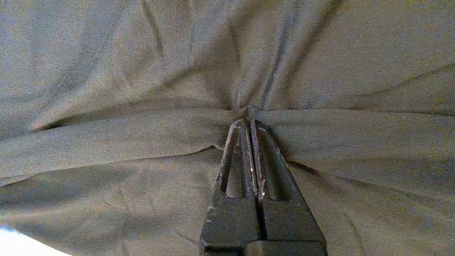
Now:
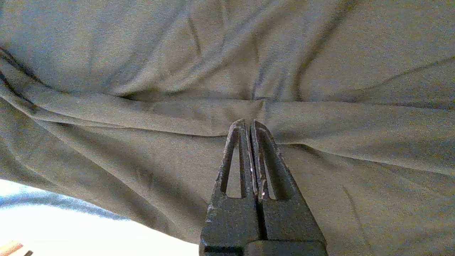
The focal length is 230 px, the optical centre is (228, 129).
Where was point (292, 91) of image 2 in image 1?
[280, 97]
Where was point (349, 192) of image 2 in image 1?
[352, 220]
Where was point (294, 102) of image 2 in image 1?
[285, 110]
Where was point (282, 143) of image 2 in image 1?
hidden
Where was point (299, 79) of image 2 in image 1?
[289, 82]
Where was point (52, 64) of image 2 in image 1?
out of view
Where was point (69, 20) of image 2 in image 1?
out of view
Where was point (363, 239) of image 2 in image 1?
out of view
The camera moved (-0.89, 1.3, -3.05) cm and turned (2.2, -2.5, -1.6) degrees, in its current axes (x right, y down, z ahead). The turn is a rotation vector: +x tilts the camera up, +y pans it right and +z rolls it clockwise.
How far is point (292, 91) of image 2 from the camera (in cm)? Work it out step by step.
Match in image 1: (280, 97)
Lens distortion: small
Without the rotation = (280, 97) rotated by (-2.2, 2.5, 1.6) degrees = (291, 107)
Shift in y = 107 - 91 = 16 px
Pixels from centre = 107 - 129 = -22 px
Depth = (focal length × move down - pixels from centre × move ahead) / shift = (230 × 1.3 - (-22) × (-3.05)) / 16 = (299 - 67.1) / 16 = 231.9 / 16 = 14.5 cm
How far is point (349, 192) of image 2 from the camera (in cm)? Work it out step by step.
Match in image 1: (352, 220)
Lens distortion: small
Without the rotation = (352, 220) rotated by (-2.2, 2.5, 1.6) degrees = (365, 237)
Shift in y = 237 - 192 = 45 px
Pixels from centre = 237 - 129 = 108 px
Depth = (focal length × move down - pixels from centre × move ahead) / shift = (230 × 1.3 - 108 × (-3.05)) / 45 = (299 - (-329.4)) / 45 = 628.4 / 45 = 14.0 cm
